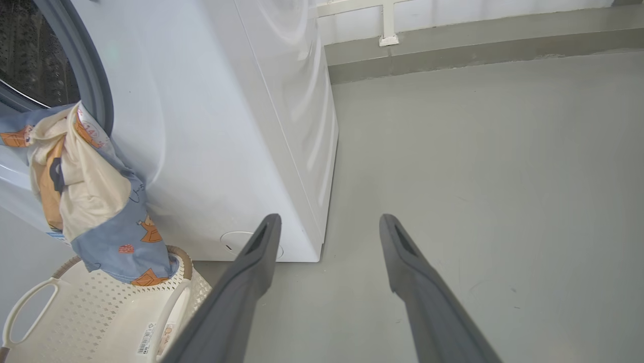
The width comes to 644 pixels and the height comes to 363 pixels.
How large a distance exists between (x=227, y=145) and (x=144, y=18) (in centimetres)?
11.3

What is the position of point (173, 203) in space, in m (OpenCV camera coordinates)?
(-0.200, 0.029, 0.332)

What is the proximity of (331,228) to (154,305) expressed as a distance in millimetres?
365

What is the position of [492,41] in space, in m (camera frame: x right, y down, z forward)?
(0.538, -0.440, 0.764)

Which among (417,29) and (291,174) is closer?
(291,174)

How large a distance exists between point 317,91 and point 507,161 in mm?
422

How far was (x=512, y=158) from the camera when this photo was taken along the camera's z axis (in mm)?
520

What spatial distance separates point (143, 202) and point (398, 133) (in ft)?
1.877

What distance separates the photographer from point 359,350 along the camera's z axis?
0.343 metres

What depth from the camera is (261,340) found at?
379mm

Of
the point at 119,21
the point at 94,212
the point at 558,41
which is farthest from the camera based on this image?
the point at 558,41

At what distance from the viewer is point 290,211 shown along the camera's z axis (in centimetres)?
31.5

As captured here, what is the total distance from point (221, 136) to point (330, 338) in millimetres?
318

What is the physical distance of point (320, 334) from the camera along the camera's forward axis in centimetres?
36.8

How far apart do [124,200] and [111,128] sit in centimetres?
8.2

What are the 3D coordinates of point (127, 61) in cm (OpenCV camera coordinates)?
(-16.2, -10.0, 20.1)

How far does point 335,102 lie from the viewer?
83.4 centimetres

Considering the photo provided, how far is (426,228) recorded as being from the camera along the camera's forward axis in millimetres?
450

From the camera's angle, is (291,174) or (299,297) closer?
(291,174)

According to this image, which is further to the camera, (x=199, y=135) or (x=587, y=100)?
(x=587, y=100)

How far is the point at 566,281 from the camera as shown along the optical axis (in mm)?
343

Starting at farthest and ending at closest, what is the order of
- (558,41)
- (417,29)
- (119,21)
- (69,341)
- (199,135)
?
(417,29)
(558,41)
(69,341)
(199,135)
(119,21)

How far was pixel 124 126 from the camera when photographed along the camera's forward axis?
263 millimetres
